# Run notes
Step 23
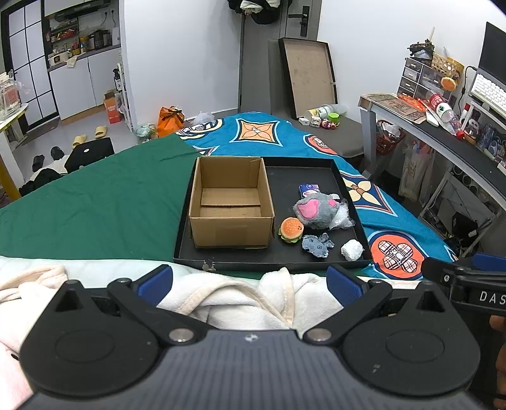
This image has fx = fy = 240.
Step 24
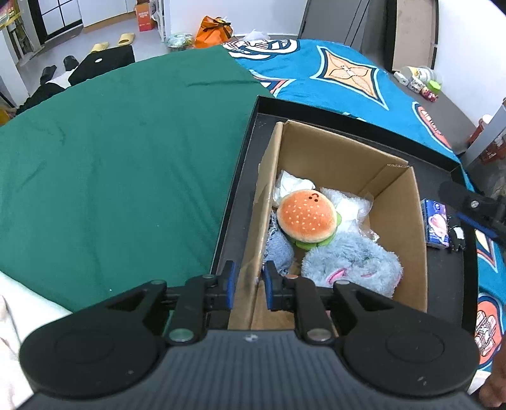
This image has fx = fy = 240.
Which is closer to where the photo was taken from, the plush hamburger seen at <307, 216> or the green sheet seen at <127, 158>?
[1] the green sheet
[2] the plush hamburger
[2] the plush hamburger
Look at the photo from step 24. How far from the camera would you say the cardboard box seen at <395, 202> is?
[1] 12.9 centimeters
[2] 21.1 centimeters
[2] 21.1 centimeters
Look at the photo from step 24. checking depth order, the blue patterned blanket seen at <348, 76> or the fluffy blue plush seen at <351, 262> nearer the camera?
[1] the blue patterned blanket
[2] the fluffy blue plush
[2] the fluffy blue plush
